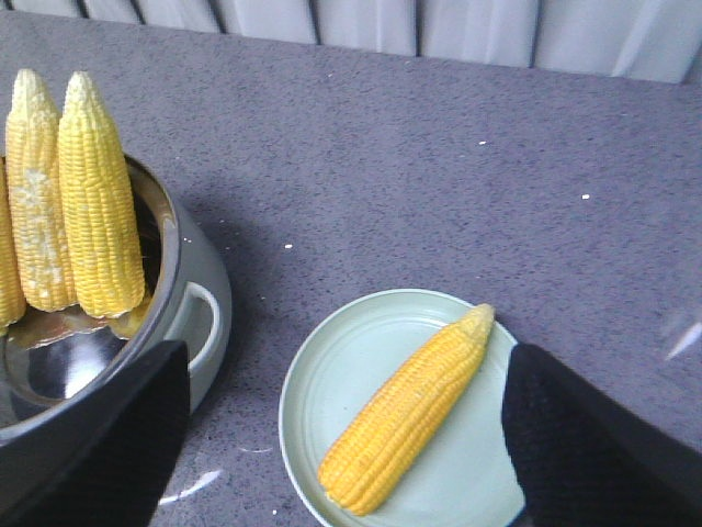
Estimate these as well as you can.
Input: Work out how far the spot at (162, 399) is from the camera's viewpoint.
a: 2.6cm
b: 4.0cm
c: 10.0cm
d: 6.4cm
Output: c
Input: Measure the spot at (601, 399) to the spot at (378, 171), straight line.
a: 84.0cm
b: 47.3cm
Output: b
Input: For the spot at (601, 399) and the spot at (500, 68), whose distance to the camera is larger?
a: the spot at (601, 399)
b: the spot at (500, 68)
Output: b
Input: how far is it the spot at (117, 460) to the spot at (500, 68)
a: 90.9cm
b: 61.1cm
Output: b
Input: Report the depth value at the spot at (621, 86).
a: 57.7cm
b: 93.8cm
c: 21.9cm
d: 35.6cm
Output: a
Input: the camera and the spot at (98, 494) less than 3.8cm apart?
a: Yes
b: No
Output: b
